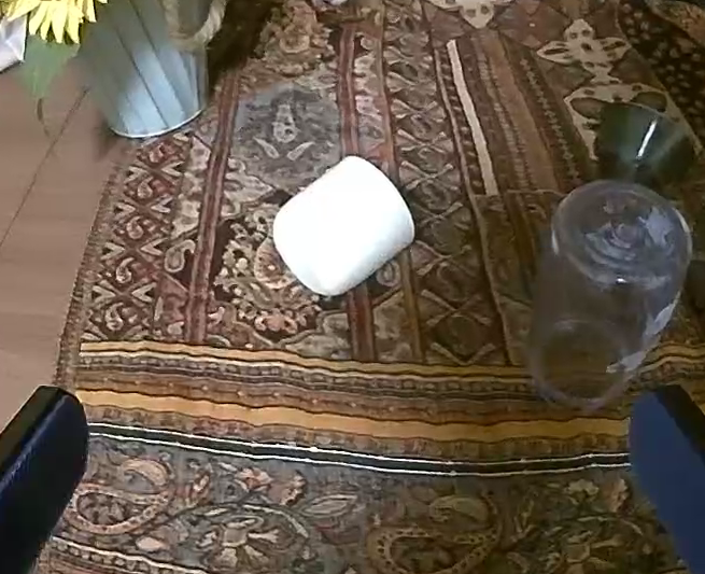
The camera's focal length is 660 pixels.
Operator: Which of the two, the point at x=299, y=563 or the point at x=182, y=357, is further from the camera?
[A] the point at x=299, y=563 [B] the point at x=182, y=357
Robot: B
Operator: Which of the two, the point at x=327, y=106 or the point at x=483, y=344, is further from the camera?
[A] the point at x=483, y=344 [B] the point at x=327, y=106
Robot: B
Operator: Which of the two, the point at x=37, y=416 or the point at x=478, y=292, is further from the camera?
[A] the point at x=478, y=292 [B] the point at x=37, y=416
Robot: A
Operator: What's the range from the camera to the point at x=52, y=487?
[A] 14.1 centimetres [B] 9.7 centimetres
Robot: B
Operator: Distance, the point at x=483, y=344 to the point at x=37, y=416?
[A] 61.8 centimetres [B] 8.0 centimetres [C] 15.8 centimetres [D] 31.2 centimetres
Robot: D
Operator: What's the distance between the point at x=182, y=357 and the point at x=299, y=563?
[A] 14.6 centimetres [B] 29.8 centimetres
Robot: A
